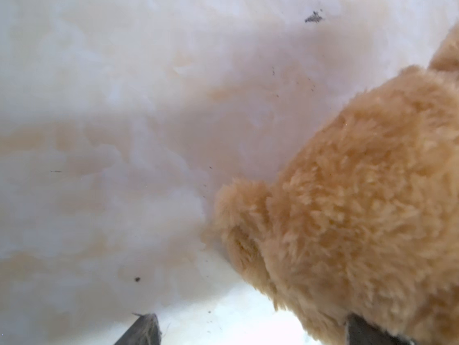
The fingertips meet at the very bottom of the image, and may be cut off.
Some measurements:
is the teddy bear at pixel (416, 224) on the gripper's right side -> yes
